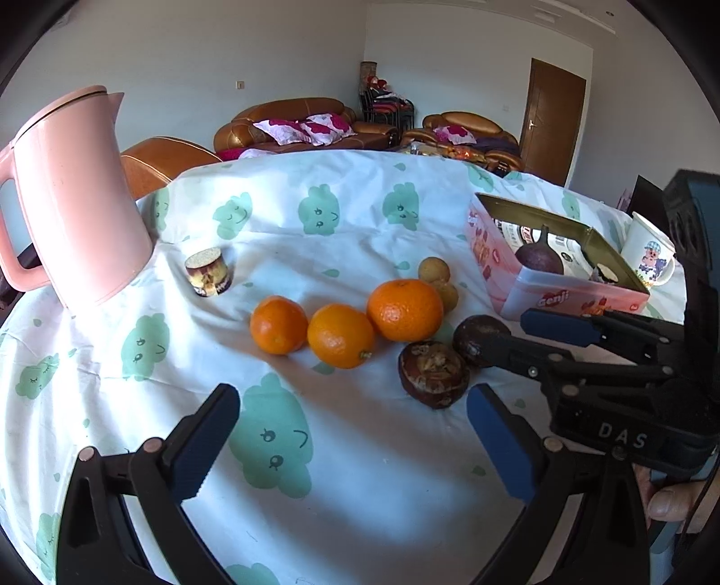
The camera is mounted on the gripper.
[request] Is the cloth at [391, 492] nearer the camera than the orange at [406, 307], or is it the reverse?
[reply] The cloth is in front.
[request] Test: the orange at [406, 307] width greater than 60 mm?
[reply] No.
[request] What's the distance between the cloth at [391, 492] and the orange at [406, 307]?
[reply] 9.7 cm or so.
